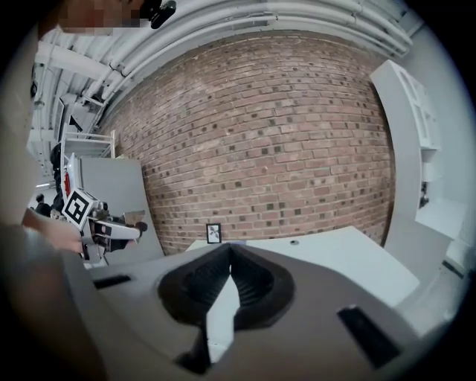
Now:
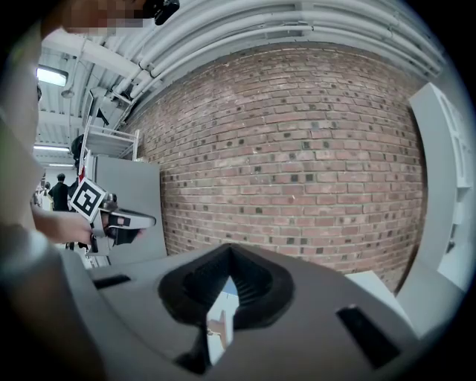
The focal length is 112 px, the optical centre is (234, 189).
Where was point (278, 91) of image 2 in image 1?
[244, 78]
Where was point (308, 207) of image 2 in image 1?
[280, 174]
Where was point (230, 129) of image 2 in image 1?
[204, 116]
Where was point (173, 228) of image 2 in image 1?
[162, 219]
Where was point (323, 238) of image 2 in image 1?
[298, 200]
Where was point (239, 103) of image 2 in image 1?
[210, 92]
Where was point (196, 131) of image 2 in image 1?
[172, 122]
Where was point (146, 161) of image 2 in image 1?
[126, 157]
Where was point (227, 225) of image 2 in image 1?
[212, 203]
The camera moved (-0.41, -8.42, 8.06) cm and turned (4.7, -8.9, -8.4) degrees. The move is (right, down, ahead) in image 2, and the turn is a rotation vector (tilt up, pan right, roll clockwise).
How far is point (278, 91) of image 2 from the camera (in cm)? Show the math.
In image 1: (244, 78)
Lens distortion: too large to triangulate
Estimated depth ≈ 54.9 cm
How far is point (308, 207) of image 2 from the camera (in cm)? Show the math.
In image 1: (280, 174)
Lens distortion: too large to triangulate
Estimated depth ≈ 53.4 cm
